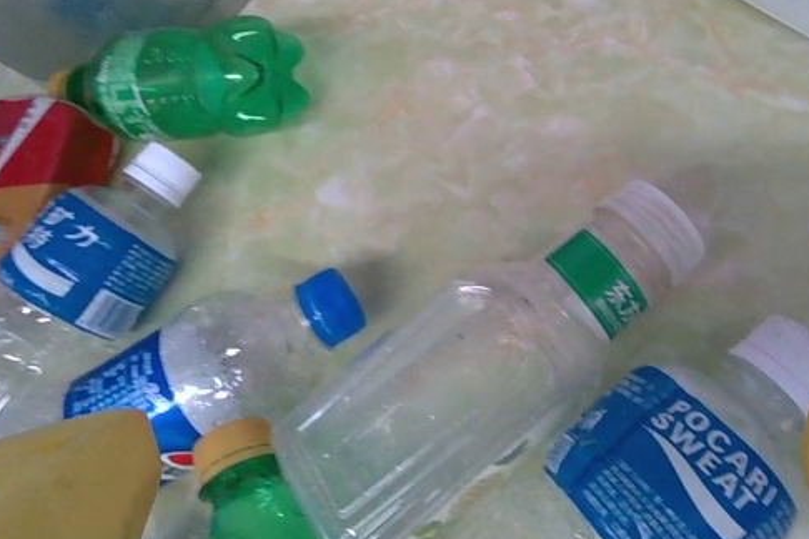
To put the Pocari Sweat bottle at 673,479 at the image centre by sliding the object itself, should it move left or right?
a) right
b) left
b) left
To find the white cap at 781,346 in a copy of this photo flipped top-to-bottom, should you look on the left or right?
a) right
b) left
a) right
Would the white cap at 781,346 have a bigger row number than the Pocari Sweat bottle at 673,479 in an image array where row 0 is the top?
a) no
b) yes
a) no
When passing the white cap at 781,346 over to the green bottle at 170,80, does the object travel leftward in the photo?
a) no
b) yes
b) yes
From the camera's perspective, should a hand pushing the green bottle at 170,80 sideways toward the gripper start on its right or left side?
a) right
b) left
b) left
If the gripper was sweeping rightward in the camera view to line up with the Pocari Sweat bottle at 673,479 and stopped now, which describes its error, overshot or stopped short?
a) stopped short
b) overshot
a) stopped short
